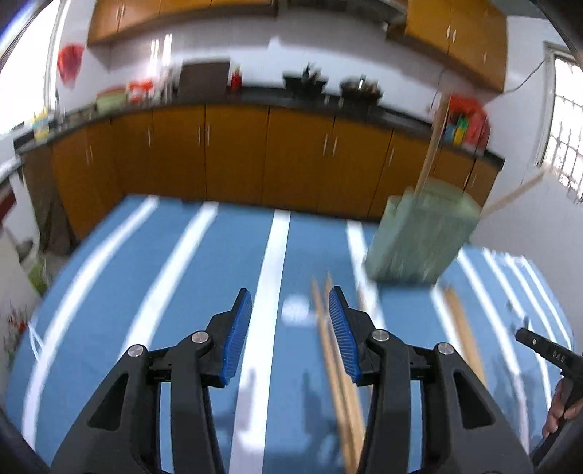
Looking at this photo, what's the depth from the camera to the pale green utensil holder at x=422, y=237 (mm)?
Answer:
244 millimetres
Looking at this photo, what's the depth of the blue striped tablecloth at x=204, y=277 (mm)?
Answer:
277 millimetres
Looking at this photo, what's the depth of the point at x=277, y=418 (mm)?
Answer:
155 millimetres
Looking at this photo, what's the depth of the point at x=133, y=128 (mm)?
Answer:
1114 millimetres
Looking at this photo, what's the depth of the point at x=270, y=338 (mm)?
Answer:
226 millimetres
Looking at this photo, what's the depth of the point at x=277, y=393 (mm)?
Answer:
176 millimetres
